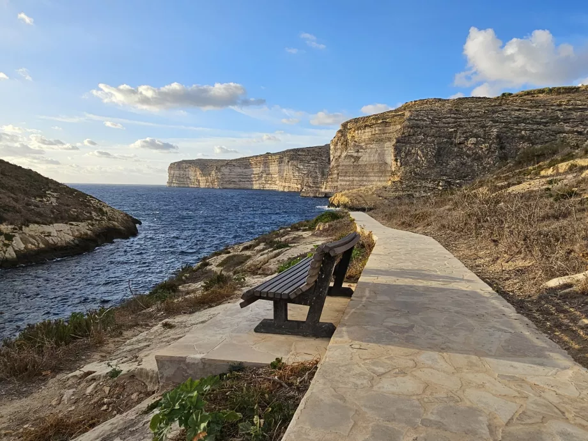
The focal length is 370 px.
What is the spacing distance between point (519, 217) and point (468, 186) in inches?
541

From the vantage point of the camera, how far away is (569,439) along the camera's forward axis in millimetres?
2154

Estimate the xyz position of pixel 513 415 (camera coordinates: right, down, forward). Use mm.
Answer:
(1435, 1276, 2393)

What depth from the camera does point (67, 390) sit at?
14.1ft

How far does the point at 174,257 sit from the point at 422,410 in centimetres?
1774

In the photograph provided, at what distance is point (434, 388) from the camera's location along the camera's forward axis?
8.93 feet

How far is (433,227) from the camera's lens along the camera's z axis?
12.2 metres

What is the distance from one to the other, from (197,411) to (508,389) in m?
2.25

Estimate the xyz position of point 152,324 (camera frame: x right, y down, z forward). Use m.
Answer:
(-2.52, 1.86, 6.52)

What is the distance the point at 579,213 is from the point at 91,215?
26401mm

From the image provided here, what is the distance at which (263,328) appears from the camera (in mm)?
4184

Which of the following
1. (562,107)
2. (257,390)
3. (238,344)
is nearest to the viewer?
(257,390)

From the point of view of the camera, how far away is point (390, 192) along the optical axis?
137 ft

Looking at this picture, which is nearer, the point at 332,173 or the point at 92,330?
the point at 92,330

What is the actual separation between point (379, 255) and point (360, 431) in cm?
610

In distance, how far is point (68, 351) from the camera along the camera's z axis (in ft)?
17.7

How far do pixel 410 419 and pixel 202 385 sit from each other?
141 cm

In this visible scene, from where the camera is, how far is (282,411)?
2641mm

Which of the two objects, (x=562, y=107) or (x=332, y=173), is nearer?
(x=562, y=107)

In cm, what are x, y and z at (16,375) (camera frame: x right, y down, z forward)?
(-365, 204, 483)

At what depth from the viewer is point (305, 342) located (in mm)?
3902

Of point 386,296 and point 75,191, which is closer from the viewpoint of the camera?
point 386,296

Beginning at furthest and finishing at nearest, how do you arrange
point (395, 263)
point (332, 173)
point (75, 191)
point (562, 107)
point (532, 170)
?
point (332, 173) > point (562, 107) > point (75, 191) > point (532, 170) > point (395, 263)
